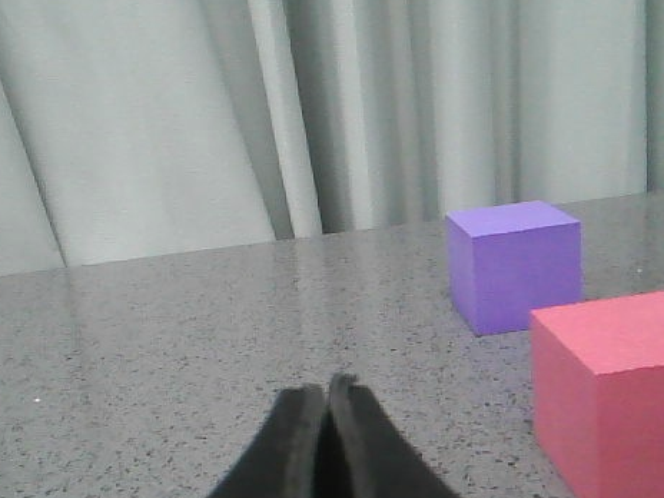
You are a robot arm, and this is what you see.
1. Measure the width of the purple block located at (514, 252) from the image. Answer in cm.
7.7 cm.
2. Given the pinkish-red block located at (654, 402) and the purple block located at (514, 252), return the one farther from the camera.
The purple block.
